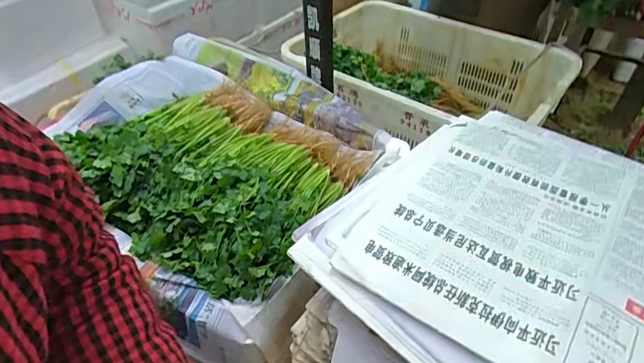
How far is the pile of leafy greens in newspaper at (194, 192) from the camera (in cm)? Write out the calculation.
Edge pixels: (54, 139), (289, 261)
Physical size ≈ 40.6 cm
Apparent size = √((289 − 54)² + (261 − 139)²) = 265 px
Focal length ≈ 420 px
Distance from the camera = focal length × physical size ÷ apparent size = 420 × 40.6 ÷ 265 = 64.3 cm
